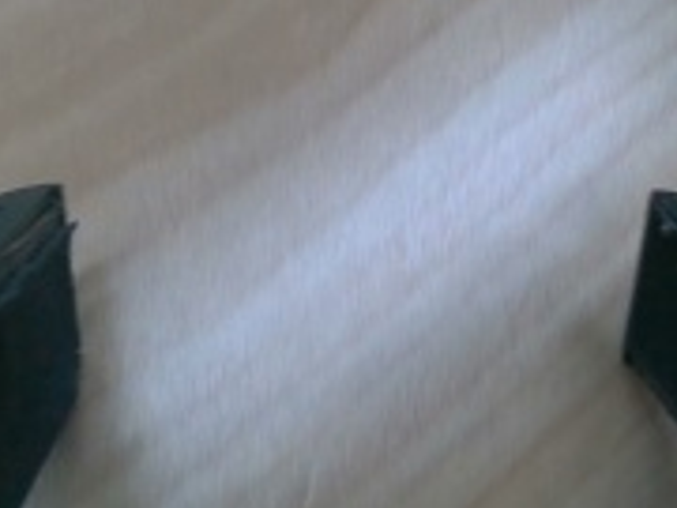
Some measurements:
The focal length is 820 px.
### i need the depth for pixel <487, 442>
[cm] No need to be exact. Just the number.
11

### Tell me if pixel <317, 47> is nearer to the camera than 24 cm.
yep

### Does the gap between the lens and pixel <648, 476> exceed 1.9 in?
yep

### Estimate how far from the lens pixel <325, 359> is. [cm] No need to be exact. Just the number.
11

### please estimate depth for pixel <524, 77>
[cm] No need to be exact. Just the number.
13

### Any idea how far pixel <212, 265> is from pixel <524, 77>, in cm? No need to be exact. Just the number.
6

